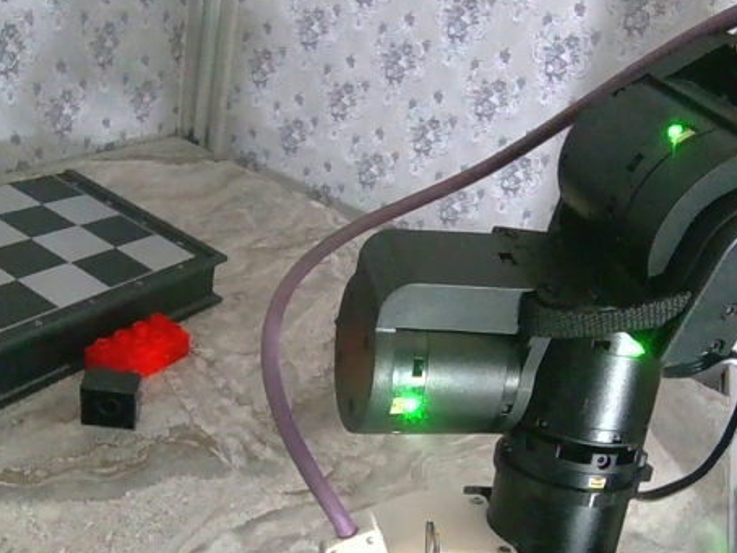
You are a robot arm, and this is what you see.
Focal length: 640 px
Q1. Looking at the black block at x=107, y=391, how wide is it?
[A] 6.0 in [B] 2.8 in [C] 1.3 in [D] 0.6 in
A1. C

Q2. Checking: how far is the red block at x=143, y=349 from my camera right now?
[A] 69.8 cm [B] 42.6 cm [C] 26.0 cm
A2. B

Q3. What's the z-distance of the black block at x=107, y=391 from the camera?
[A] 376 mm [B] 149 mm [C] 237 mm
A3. A

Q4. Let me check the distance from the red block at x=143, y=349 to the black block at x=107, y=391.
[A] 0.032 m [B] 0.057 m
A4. B

